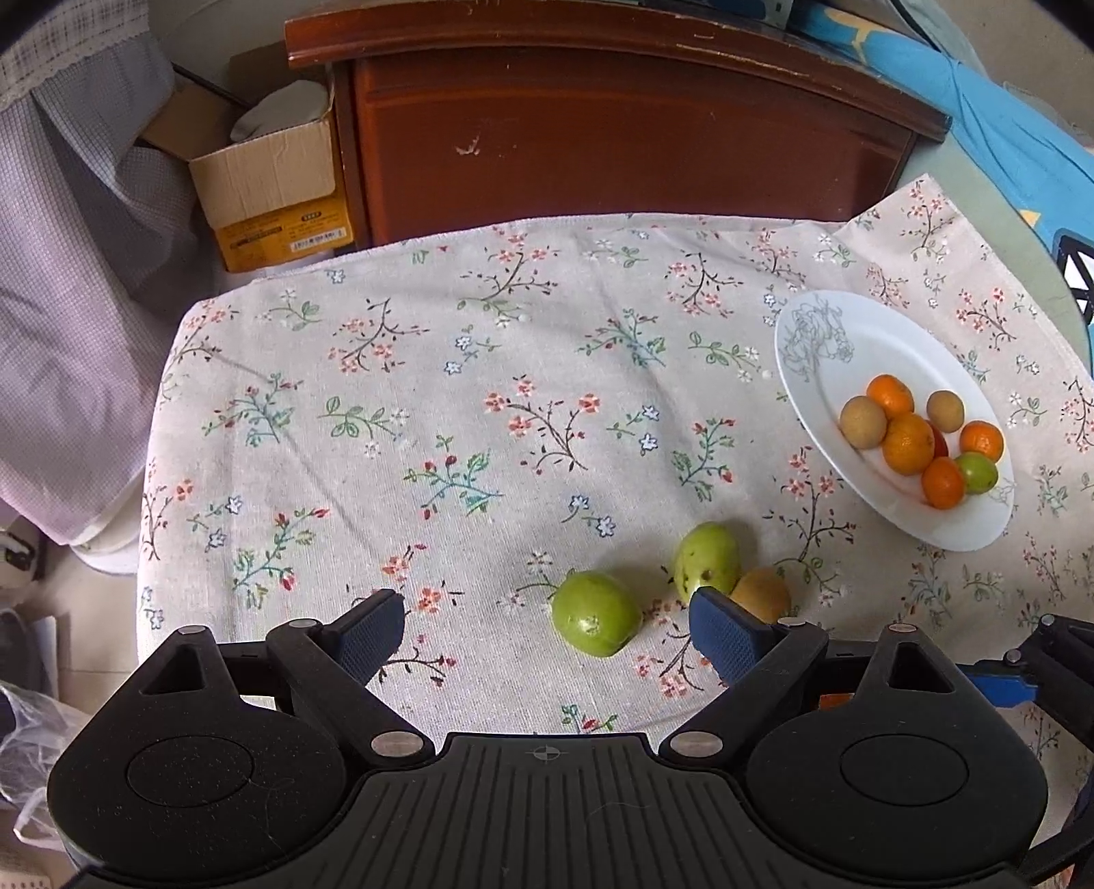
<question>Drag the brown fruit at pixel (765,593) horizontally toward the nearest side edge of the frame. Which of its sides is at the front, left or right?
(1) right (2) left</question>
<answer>1</answer>
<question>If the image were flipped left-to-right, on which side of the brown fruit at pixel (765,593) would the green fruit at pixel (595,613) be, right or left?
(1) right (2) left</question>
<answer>1</answer>
